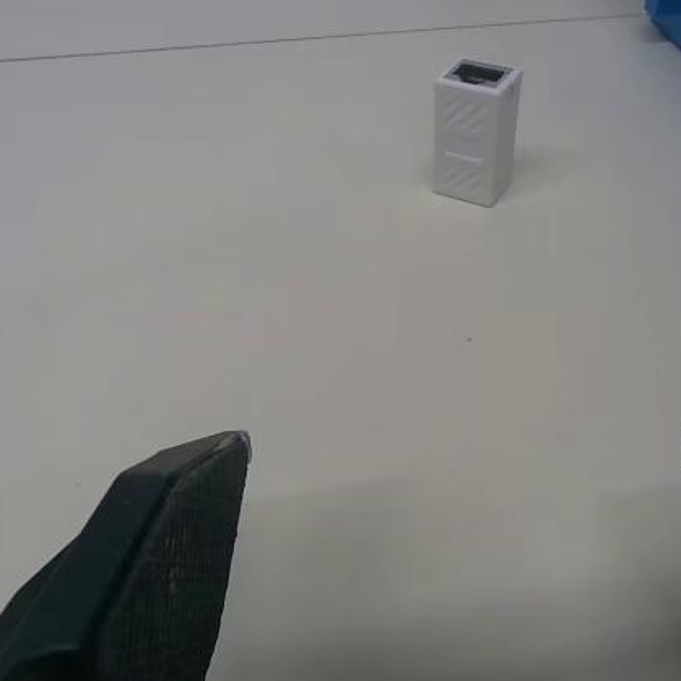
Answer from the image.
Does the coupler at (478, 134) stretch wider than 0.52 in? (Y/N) Y
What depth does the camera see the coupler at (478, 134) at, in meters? about 0.186 m
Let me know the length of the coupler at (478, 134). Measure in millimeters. about 40 mm
